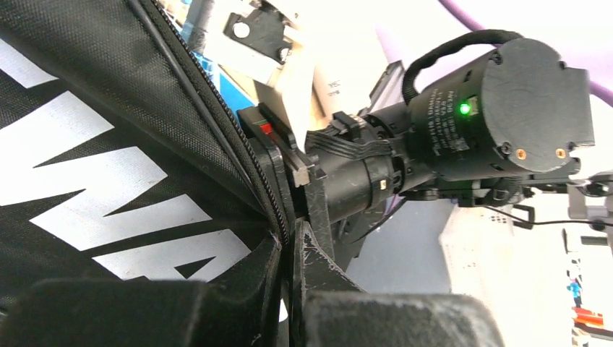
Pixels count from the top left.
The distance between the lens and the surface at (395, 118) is 186 millimeters.
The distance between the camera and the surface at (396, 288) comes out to 563 millimeters.
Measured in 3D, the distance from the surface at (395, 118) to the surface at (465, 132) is 61 millimeters.
